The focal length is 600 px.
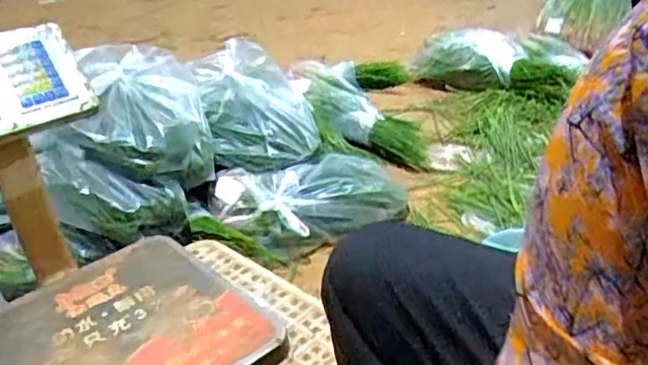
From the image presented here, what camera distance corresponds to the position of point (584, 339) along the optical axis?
0.839ft

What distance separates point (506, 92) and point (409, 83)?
0.30 meters

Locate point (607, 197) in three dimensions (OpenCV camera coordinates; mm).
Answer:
(112, 6, 238)

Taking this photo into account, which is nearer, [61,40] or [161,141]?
[61,40]

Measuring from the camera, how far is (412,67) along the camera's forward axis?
1.97 meters

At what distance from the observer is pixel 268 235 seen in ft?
4.06

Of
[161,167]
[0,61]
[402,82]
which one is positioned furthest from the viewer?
[402,82]

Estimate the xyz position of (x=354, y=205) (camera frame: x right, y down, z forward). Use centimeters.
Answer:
(6.5, 4.8, 128.4)

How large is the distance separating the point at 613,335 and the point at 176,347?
0.55 metres

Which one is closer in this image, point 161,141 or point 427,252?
point 427,252

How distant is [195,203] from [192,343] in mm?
562

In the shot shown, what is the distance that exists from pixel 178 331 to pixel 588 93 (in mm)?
588

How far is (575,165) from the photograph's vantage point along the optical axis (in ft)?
0.82

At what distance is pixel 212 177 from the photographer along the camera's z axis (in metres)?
1.27

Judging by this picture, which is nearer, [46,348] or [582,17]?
[46,348]

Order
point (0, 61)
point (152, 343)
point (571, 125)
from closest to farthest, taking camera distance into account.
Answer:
point (571, 125), point (152, 343), point (0, 61)

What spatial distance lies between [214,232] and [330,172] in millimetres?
284

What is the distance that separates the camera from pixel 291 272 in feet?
4.05

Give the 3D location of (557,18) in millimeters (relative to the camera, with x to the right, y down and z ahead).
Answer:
(822, -576, 2116)

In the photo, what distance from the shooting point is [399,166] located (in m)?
1.53

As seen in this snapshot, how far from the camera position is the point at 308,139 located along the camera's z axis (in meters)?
1.44

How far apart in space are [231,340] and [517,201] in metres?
0.85

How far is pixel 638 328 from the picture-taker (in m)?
0.24
